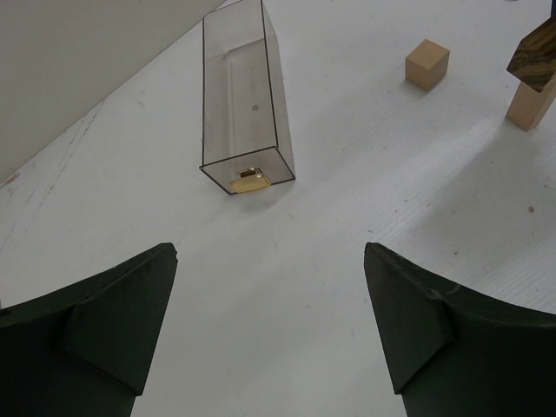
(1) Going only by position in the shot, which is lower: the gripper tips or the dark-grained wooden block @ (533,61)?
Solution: the gripper tips
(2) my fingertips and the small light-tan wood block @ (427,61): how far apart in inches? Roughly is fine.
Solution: 11 in
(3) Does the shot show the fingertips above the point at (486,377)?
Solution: yes
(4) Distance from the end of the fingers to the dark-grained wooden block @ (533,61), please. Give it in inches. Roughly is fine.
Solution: 9 in
